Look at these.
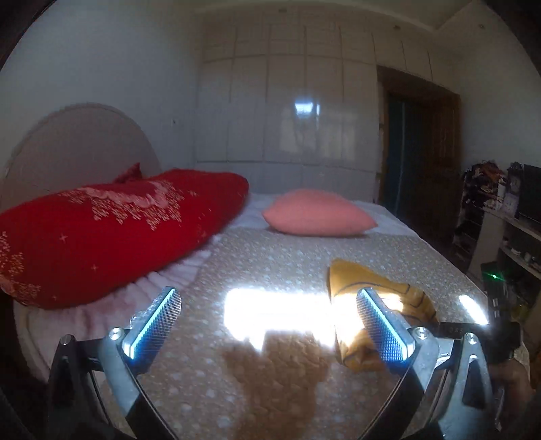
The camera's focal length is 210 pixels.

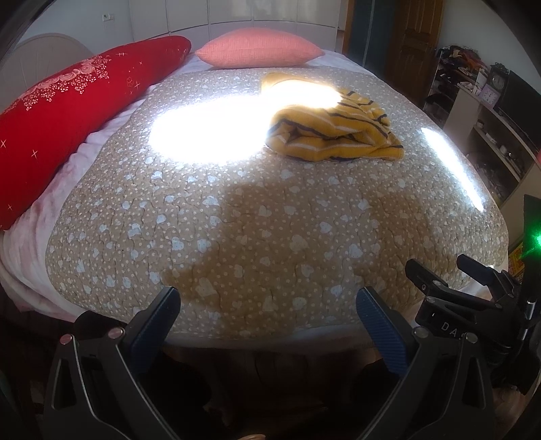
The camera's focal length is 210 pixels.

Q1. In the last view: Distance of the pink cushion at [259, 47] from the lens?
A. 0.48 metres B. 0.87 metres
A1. A.

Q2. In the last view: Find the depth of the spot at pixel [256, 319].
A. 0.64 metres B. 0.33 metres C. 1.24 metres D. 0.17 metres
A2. D.

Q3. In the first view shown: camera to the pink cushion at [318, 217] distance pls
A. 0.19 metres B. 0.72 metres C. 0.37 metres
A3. B.

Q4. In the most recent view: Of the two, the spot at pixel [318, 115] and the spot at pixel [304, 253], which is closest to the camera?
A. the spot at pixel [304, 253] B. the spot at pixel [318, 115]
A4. A.

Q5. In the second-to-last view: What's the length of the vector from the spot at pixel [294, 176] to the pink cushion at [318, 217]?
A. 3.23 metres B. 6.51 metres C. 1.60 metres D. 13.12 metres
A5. C.

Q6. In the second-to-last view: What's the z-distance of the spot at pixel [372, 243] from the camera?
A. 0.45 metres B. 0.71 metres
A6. B.

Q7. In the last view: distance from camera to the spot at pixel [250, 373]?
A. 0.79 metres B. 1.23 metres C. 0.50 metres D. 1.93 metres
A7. C.

